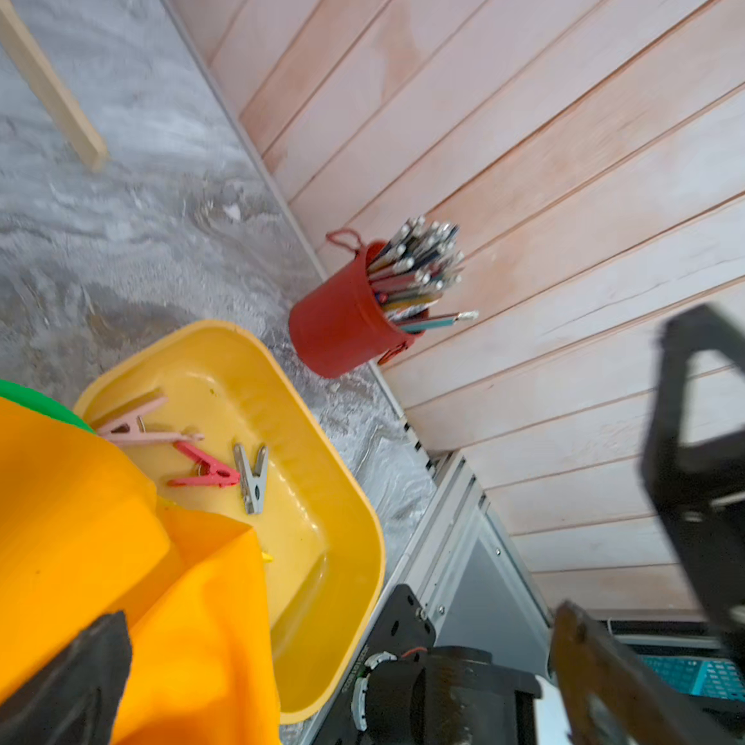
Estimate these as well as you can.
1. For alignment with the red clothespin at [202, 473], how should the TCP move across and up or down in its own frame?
left: 0.104 meters / down: 0.121 meters
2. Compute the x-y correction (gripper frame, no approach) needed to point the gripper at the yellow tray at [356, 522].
right: 0.015 meters / down: 0.178 meters
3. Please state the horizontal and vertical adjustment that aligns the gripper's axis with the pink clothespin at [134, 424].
left: 0.142 meters / down: 0.073 meters
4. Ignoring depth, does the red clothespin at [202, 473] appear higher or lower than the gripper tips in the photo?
higher
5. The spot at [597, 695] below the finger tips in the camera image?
yes
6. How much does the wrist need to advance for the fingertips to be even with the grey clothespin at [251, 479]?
0.216 meters
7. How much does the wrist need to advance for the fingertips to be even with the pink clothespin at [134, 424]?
0.193 meters
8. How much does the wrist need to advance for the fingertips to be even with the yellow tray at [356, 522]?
0.215 meters
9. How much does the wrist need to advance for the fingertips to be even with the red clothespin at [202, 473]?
0.204 meters
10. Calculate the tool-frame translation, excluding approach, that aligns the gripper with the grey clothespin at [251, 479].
left: 0.070 meters / down: 0.136 meters
